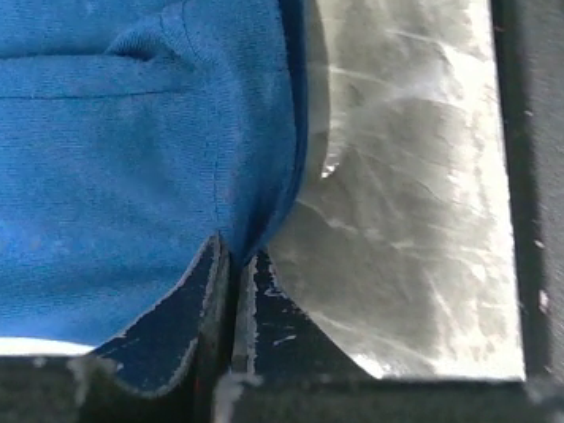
How much distance separates the camera from the spot at (282,182), in meters? around 0.147 m
What's the depth to the spot at (255,176), in meters? around 0.146 m
please estimate depth for the spot at (225,260)
In meters, please. around 0.128 m
What is the true 3D distance from the spot at (80,141) to the spot at (64,65), in meters? around 0.020 m
